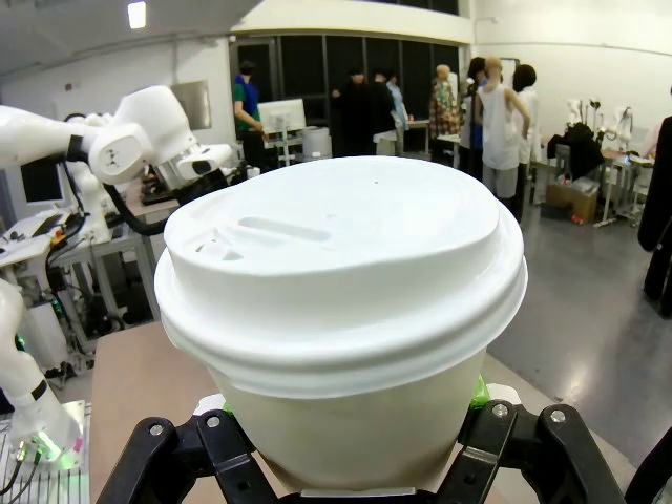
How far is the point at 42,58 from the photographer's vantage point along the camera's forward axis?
149.02 inches

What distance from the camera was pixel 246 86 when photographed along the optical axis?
3960 mm

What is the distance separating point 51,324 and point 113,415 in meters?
1.85

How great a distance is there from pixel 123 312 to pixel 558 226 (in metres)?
4.31

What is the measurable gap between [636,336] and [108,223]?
11.955 feet

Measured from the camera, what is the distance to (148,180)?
230.3 centimetres

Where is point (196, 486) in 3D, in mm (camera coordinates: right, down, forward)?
(-219, 355, 499)

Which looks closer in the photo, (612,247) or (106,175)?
(106,175)

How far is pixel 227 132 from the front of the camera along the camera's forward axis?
5.99 metres

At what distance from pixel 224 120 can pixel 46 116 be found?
3.04m

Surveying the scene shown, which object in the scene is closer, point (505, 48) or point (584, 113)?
point (584, 113)

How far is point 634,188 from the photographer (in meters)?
3.93

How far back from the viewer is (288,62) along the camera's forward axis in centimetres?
577.8

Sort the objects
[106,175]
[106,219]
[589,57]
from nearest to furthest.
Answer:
[106,175] < [106,219] < [589,57]

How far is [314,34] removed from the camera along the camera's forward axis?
574.6cm

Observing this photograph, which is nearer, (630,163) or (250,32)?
(630,163)

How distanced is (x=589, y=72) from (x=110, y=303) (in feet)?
22.32

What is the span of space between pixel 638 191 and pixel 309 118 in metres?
5.37

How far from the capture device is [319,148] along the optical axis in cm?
472.3

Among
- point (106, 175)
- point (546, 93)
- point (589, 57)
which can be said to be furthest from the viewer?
point (546, 93)

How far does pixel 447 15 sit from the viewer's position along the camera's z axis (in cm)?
641.8

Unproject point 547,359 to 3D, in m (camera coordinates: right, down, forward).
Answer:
(1.255, 0.591, 1.985)

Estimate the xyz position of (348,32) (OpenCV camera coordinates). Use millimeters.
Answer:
(206, -4011, 5907)
